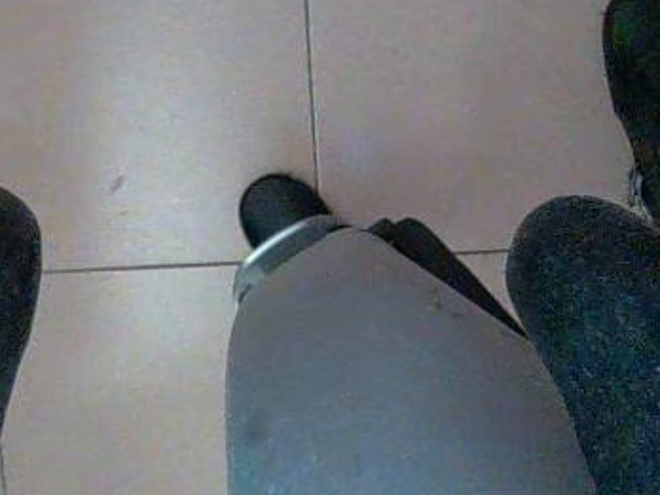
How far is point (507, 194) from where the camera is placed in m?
0.626

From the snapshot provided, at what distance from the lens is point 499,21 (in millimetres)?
610

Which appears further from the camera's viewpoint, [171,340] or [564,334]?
[171,340]

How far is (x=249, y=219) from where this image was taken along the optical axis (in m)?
0.599

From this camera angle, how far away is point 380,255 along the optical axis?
0.701 feet

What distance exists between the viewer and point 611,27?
60.1 cm

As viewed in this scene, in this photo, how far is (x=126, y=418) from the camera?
648 millimetres

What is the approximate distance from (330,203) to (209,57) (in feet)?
0.504

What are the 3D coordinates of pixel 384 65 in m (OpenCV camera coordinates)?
(0.042, -0.147, 0.614)

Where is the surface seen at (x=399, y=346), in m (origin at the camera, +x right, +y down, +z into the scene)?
(0.013, 0.019, 0.156)

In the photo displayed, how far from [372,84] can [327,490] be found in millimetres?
518

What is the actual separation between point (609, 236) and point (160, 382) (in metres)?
0.588

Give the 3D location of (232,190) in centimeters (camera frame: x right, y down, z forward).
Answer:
(-8.0, -4.6, 61.3)

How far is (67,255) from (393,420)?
0.533 meters

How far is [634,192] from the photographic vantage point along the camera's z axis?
623 mm

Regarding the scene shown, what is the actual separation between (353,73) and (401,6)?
0.063 metres

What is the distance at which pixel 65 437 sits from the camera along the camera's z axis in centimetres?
65.2

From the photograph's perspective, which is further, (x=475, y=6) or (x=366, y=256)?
(x=475, y=6)

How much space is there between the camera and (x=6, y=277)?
0.266 feet

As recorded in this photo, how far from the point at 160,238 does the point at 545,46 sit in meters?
0.341

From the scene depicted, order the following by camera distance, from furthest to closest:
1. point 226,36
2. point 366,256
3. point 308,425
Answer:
point 226,36, point 366,256, point 308,425

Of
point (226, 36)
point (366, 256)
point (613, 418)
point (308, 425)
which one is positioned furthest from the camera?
point (226, 36)

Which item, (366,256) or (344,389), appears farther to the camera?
(366,256)
